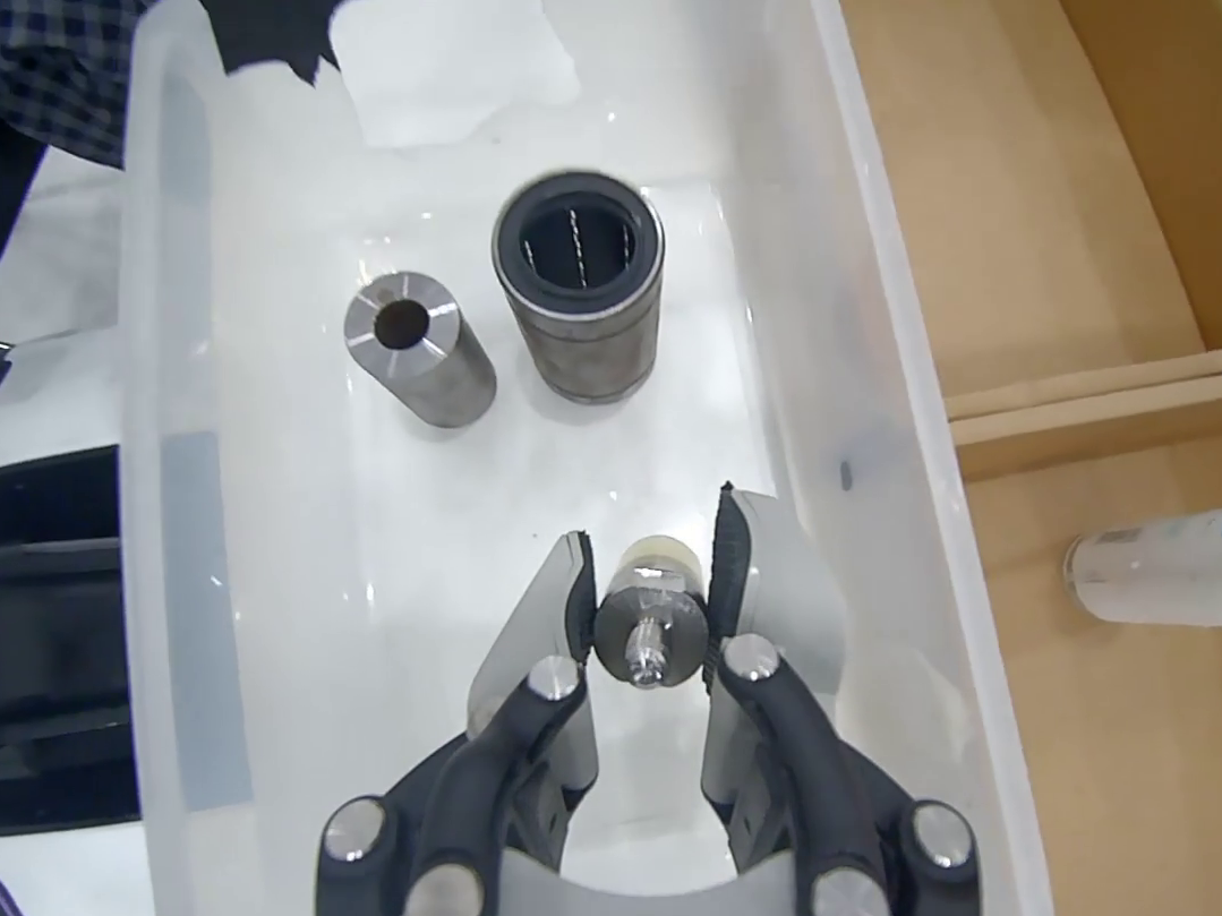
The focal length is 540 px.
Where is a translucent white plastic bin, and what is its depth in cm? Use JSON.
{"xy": [331, 558], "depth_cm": 21.4}
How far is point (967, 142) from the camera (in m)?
0.25
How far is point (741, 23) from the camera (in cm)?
17.1
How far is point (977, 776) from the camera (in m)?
0.13
